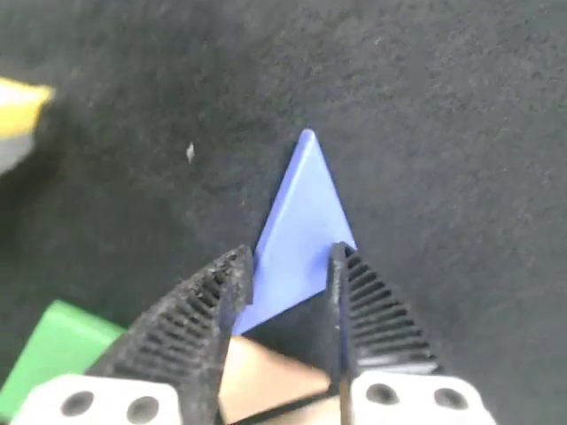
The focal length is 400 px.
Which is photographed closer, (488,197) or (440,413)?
(440,413)

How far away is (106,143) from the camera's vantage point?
11.3cm

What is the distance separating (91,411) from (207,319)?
0.03 metres

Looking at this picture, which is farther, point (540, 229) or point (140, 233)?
point (540, 229)

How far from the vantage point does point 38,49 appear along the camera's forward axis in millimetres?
107

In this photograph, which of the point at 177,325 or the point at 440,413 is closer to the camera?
the point at 440,413

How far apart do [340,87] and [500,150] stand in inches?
2.40

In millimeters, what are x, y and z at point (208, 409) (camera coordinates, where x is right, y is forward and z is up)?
(-16, 90, -45)

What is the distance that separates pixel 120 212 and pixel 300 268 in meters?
0.06

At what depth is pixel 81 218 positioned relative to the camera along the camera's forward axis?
0.11 metres

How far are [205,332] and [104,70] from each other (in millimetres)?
75

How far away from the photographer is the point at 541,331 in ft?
0.50

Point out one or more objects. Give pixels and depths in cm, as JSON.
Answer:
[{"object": "darker blue triangle", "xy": [302, 212], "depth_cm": 12.1}, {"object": "green square", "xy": [52, 341], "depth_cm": 11.2}]

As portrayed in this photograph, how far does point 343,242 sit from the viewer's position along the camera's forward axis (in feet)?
0.40

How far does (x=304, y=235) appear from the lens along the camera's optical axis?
0.398 ft

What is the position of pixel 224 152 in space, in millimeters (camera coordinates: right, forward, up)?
(-16, 120, 16)

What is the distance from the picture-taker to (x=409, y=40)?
129 millimetres

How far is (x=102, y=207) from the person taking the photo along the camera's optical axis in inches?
4.53
